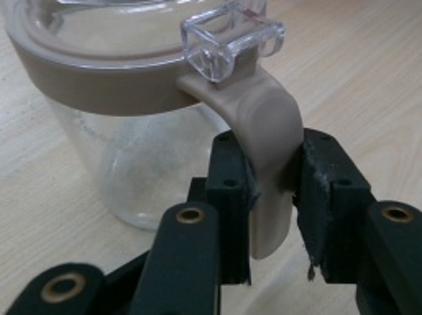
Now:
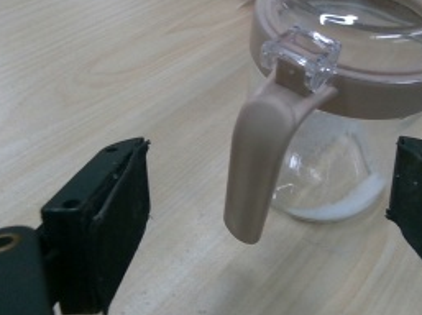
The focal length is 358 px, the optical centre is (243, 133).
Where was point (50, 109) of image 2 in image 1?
[31, 84]
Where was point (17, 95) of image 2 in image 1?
[1, 72]
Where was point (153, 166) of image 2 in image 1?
hidden
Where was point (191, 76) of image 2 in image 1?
hidden
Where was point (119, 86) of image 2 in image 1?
hidden
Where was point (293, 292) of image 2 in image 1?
[257, 271]
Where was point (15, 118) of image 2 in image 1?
out of view
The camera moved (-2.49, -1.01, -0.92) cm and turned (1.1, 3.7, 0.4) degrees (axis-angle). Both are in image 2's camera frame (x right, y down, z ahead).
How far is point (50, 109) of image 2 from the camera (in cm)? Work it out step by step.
Same point in image 1: (31, 84)
Lens distortion: small
Without the rotation = (31, 84) rotated by (-1.1, -3.7, -0.4) degrees = (-1, 91)
Parallax in x = -1 − 50 = -51 px
Pixels from centre = -1 − 243 = -244 px
Depth = (focal length × move right − pixels from centre × move ahead) / parallax = (358 × (-2.49) − (-244) × (-0.92)) / (-51) = (-891.42 − 224.48) / (-51) = -1115.9 / (-51) = 21.9 cm
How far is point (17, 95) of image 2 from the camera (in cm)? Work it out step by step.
Same point in image 1: (1, 72)
Lens distortion: small
Without the rotation = (1, 72) rotated by (-1.1, -3.7, -0.4) degrees = (-34, 78)
Parallax in x = -34 − 17 = -51 px
Pixels from centre = -34 − 243 = -277 px
Depth = (focal length × move right − pixels from centre × move ahead) / parallax = (358 × (-2.49) − (-277) × (-0.92)) / (-51) = (-891.42 − 254.84) / (-51) = -1146.26 / (-51) = 22.5 cm
